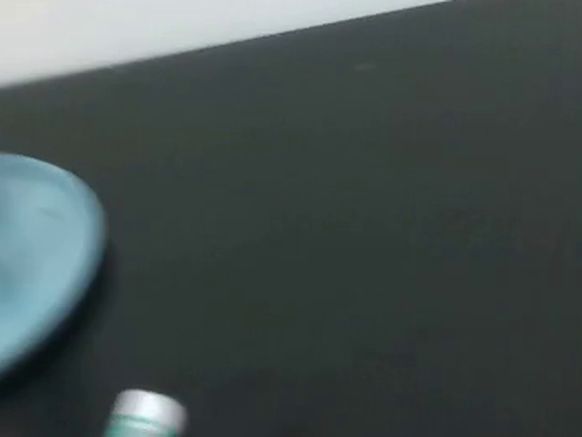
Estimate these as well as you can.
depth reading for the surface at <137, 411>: 0.39 meters.
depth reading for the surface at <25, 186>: 0.54 meters.
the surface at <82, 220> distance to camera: 0.51 meters.
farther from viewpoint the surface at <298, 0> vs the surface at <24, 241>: The surface at <298, 0>.
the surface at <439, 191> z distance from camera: 0.50 meters.
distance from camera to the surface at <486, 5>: 0.64 meters.
